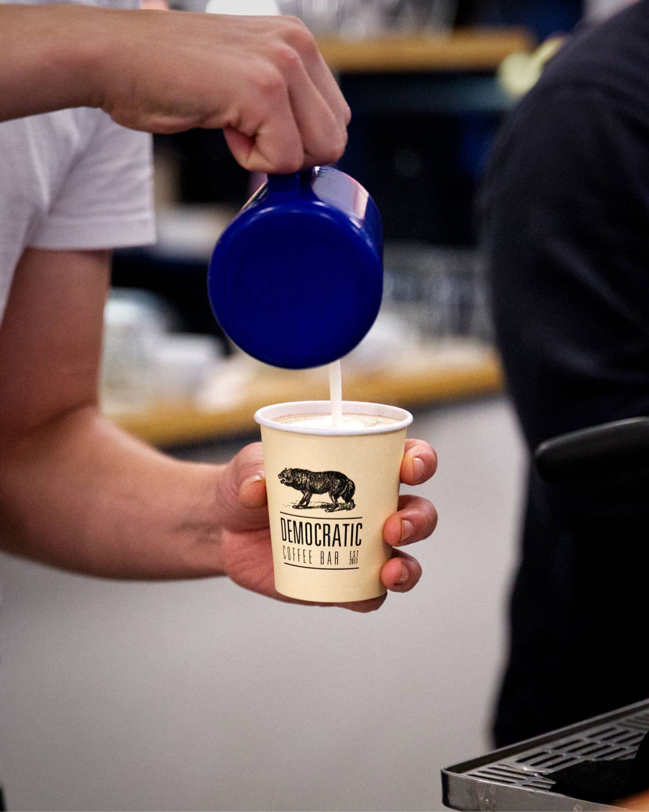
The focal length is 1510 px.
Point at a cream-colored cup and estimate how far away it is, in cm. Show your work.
Pixel: (311, 491)
Edge pixels: (326, 602), (328, 400)
Size in the image = √((328 - 326)² + (602 - 400)²) = 202 px
Actual size ≈ 10.0 cm
Distance = focal length · actual size / size in the image = 1510 · 10.0 / 202 = 74.8 cm
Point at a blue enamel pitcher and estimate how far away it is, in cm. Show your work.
Pixel: (300, 269)
Edge pixels: (264, 361), (337, 169)
Size in the image = √((337 - 264)² + (361 - 169)²) = 205 px
Actual size ≈ 9.6 cm
Distance = focal length · actual size / size in the image = 1510 · 9.6 / 205 = 70.7 cm
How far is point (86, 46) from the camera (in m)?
0.685
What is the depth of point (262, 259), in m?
0.708
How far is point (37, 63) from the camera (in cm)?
68.6
